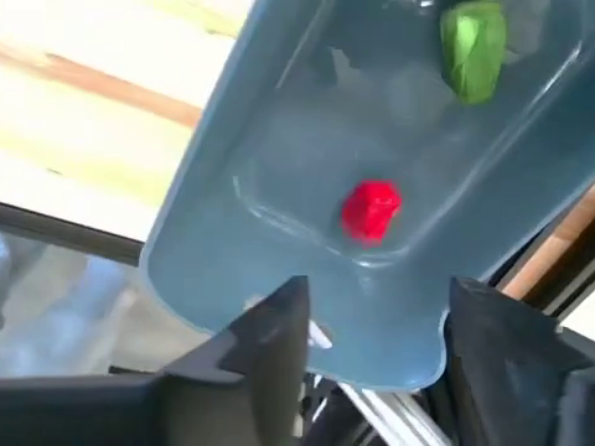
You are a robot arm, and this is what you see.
If an outpainting tool extended the scene outward past the red pepper at (x=371, y=207), away from the green pepper at (x=474, y=46), which border would grow, right or left? Left.
After mirroring the image horizontally, which of the two has the larger x coordinate, the green pepper at (x=474, y=46) or the red pepper at (x=371, y=207)? The red pepper.
